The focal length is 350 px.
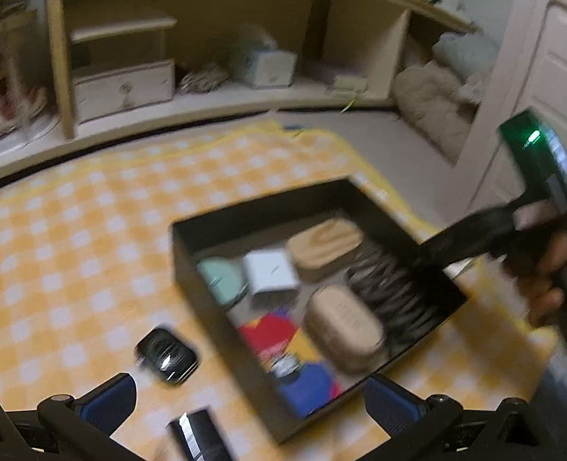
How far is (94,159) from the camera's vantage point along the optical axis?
0.382m

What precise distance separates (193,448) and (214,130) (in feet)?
1.484

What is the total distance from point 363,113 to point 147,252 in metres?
0.612

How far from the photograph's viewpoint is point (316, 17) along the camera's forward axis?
2.701 ft

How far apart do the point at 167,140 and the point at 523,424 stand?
493 mm

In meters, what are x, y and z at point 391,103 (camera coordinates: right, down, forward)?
(0.268, -0.323, 0.799)

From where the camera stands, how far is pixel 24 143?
420 mm

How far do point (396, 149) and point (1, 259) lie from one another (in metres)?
0.654

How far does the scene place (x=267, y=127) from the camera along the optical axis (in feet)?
1.708

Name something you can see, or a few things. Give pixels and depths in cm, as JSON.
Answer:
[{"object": "beige case", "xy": [344, 324], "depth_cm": 25.8}, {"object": "black box", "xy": [205, 231], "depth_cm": 28.8}, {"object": "black smartwatch", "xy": [168, 356], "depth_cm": 23.3}]

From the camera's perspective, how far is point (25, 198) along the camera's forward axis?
12.46 inches

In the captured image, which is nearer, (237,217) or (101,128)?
(237,217)

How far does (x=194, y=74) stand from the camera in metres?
0.630

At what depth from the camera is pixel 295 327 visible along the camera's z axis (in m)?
0.268

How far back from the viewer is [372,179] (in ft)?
1.531

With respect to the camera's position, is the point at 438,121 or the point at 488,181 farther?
the point at 438,121

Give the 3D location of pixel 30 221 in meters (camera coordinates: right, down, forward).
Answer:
(-0.263, -0.022, 0.297)
